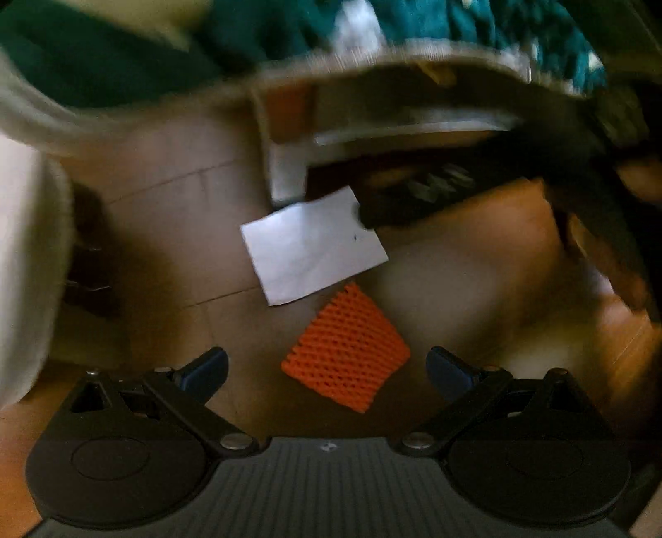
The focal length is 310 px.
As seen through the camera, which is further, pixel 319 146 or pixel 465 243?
pixel 465 243

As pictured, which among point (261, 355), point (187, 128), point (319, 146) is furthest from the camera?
point (187, 128)

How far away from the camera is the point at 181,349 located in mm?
272

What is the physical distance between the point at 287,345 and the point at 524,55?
309mm

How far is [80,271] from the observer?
0.881 ft

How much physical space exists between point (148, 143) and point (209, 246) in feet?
0.560

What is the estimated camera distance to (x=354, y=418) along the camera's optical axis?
0.281 meters

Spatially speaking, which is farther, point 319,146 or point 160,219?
point 160,219

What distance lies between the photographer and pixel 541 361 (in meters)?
0.325

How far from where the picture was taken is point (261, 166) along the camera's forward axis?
1.069 ft

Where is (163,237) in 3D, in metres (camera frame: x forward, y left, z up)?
(0.293, 0.173, 0.041)

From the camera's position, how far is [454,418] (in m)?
0.068

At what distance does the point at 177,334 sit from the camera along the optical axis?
0.274 metres

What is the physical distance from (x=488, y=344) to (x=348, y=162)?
265mm

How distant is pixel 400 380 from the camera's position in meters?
0.295

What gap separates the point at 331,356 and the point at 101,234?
0.289 meters

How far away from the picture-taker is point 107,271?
27.5cm

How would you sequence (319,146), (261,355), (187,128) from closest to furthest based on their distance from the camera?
(319,146), (261,355), (187,128)

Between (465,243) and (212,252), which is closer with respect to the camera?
(212,252)

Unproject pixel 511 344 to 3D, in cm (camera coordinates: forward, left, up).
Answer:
(32.2, -22.1, -8.1)

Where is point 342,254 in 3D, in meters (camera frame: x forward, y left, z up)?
(0.314, -0.015, 0.023)

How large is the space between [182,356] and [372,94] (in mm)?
295

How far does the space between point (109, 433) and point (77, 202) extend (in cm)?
37.0
